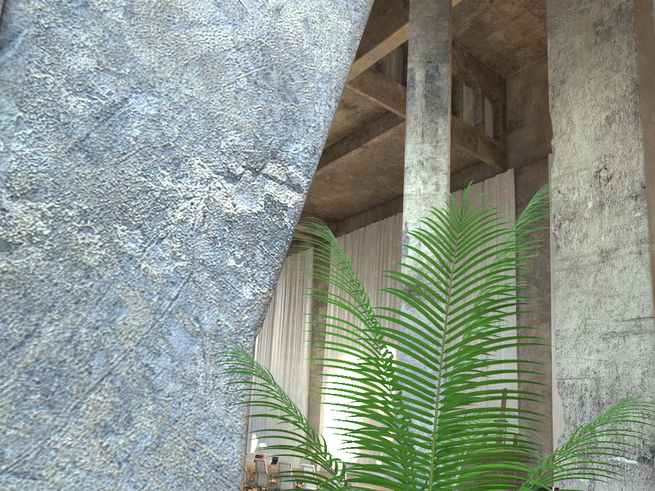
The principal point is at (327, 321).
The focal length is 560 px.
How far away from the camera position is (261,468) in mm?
12239

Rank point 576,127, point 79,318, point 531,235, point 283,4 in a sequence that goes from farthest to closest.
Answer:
point 531,235, point 576,127, point 283,4, point 79,318

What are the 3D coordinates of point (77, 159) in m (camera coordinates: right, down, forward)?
(-0.52, -0.33, 1.16)

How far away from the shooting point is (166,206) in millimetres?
1267

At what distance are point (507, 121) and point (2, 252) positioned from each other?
16.1 meters

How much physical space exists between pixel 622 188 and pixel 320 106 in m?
2.75

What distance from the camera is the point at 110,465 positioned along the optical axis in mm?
1122

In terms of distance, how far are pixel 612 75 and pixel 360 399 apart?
394 cm

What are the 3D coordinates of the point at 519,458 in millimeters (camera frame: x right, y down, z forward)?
(1914, 1372, 5616)

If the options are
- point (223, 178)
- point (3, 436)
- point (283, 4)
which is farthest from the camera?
point (283, 4)

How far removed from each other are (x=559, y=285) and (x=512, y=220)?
1127cm

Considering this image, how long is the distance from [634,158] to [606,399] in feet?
5.02

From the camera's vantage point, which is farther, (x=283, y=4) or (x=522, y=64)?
(x=522, y=64)

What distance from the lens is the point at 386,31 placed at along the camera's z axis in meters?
5.96

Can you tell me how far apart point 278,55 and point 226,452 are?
1.05 metres

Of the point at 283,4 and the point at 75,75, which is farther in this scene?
the point at 283,4

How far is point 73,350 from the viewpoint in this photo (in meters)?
1.11

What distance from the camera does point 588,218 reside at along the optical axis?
372cm

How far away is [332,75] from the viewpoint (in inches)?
64.5

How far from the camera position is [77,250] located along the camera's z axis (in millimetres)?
1135

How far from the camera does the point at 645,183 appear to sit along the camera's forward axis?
3.47 meters

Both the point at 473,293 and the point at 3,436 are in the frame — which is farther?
the point at 473,293

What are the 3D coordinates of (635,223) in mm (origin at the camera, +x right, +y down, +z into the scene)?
(1900, -605, 3468)
